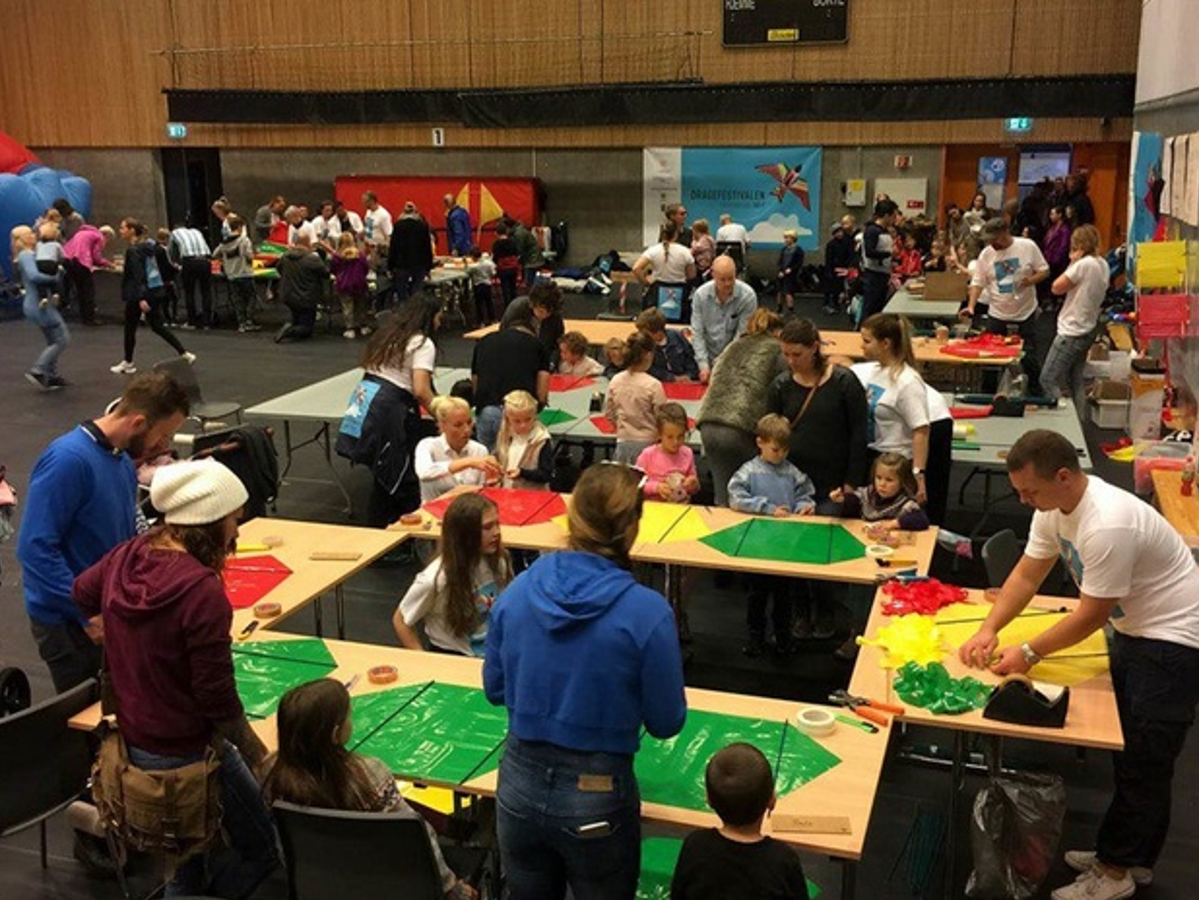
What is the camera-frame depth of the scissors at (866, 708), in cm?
360.9
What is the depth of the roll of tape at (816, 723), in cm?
351.4
